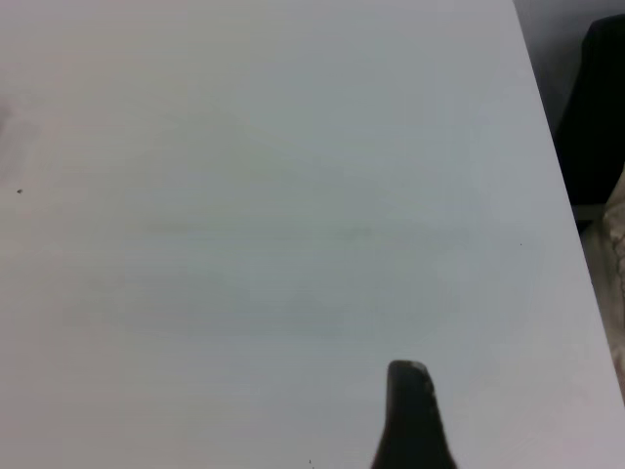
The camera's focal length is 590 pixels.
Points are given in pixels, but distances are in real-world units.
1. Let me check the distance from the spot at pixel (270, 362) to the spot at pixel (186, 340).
Looks like 70 mm.
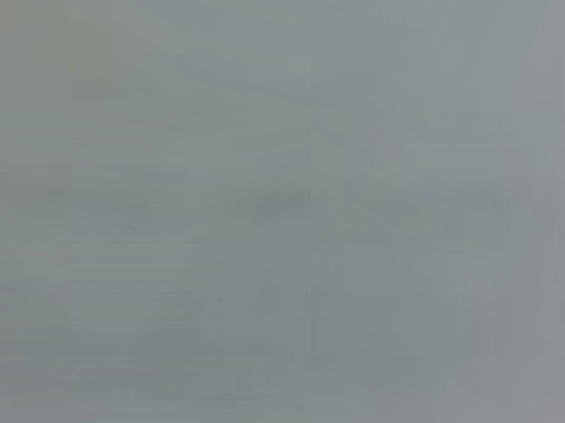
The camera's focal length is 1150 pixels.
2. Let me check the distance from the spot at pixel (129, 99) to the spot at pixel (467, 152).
Looks like 166 mm.
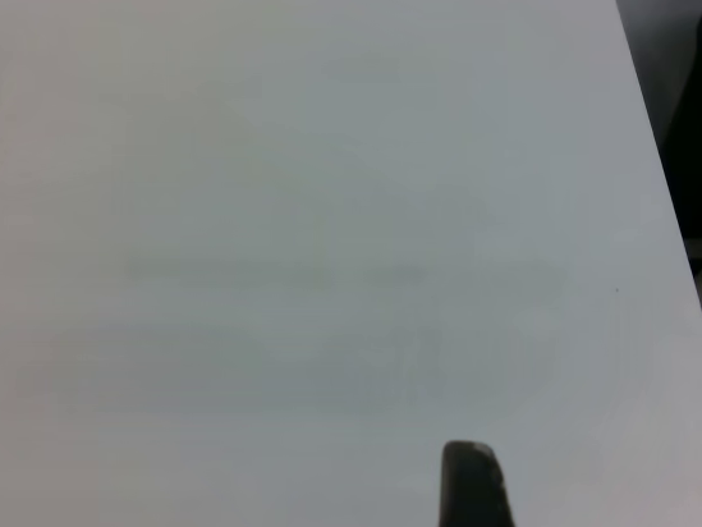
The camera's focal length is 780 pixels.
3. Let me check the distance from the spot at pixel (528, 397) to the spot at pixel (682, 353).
Looks like 112 mm.
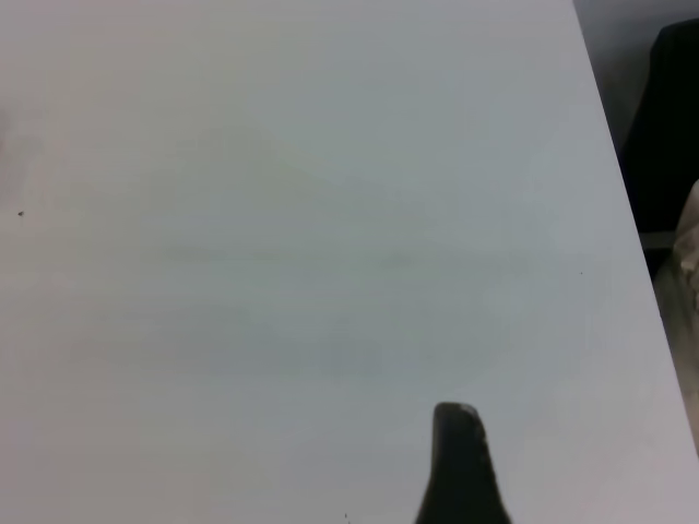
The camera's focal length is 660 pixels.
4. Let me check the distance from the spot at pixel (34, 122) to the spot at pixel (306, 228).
Looks like 260 mm.
